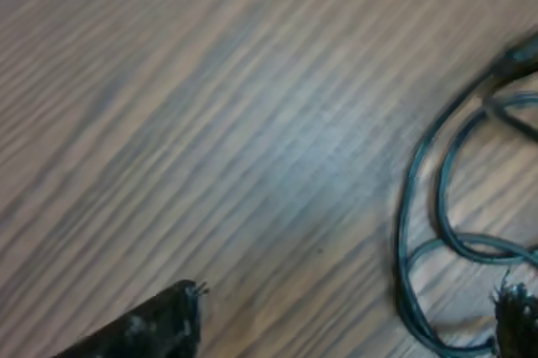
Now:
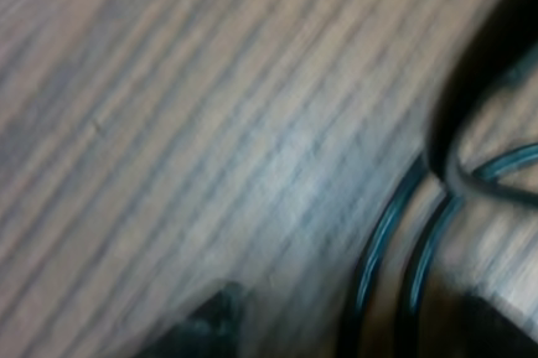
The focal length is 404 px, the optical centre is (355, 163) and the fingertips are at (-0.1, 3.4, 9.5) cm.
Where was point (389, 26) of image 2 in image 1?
[451, 15]
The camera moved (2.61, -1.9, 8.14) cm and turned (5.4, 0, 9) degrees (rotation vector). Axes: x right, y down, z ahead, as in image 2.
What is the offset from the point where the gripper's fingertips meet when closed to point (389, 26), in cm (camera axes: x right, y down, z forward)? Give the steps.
In image 1: (451, 15)
Lens distortion: small
Corrected for the turn = (451, 15) rotated by (-5.4, 0, -9) degrees = (427, 44)
Disparity in x = 427 - 389 = 38 px
Pixels from centre = 427 - 355 = 72 px
Depth = (focal length × move right - pixels from centre × move ahead) / disparity = (404 × 2.61 - 72 × 8.14) / 38 = (1054.44 - 586.08) / 38 = 468.36 / 38 = 12.3 cm
Right of the camera = (x - centre x) × depth / focal length = (389 - 355) × 12.3 / 404 = 1.0 cm
Down from the camera = (y - centre y) × depth / focal length = (26 - 163) × 12.3 / 404 = -4.2 cm
Offset = (right, down, depth) - fingertips = (1.0, -4.2, 12.3) - (-0.1, 3.4, 9.5) = (1.1, -7.6, 2.8) cm
Between the fingers? no
